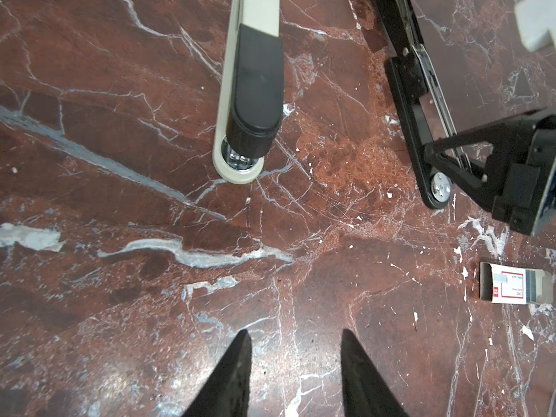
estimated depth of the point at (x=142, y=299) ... 160 mm
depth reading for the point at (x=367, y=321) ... 208 mm
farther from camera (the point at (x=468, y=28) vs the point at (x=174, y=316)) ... The point at (x=468, y=28)
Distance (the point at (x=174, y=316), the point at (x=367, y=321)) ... 157 mm
